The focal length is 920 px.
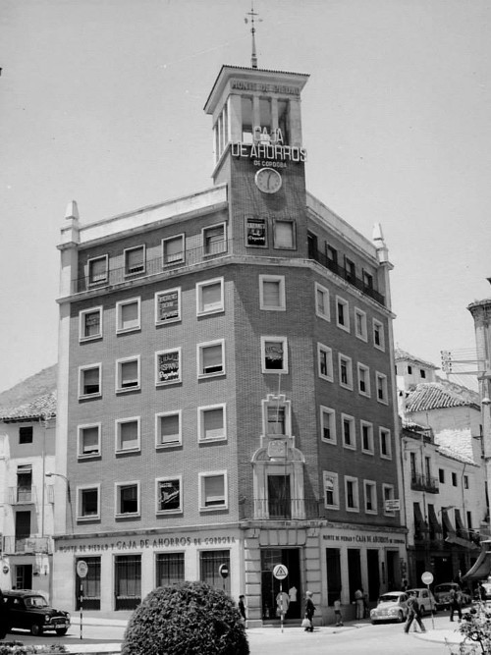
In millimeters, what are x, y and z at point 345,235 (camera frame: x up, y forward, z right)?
(6017, 60031, 6497)

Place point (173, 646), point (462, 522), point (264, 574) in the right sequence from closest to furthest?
point (173, 646), point (264, 574), point (462, 522)

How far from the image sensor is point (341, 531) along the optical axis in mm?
52406

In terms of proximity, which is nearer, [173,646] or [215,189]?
[173,646]

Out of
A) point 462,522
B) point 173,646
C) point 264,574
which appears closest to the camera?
point 173,646

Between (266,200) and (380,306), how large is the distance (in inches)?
538

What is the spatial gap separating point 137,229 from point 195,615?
1651 inches

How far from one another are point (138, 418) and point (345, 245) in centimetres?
1780

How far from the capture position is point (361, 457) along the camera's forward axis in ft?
189

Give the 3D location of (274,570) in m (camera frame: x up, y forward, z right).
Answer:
(-11.70, 44.44, 1.40)

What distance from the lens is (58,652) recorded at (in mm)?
28188

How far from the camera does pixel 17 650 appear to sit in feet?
85.3

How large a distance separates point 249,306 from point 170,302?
519cm

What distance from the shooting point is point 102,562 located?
5266 cm

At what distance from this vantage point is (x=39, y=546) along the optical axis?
57.2m

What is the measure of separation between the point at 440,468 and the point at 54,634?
3954cm

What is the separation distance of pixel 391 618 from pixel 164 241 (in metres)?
24.9

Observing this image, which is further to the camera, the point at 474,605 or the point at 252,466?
the point at 252,466

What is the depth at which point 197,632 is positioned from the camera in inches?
621

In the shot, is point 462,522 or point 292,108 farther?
point 462,522

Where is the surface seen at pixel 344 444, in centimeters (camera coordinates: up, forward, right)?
(-700, 5519, 591)

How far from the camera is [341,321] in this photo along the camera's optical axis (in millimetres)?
57500

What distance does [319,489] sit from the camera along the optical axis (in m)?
51.0
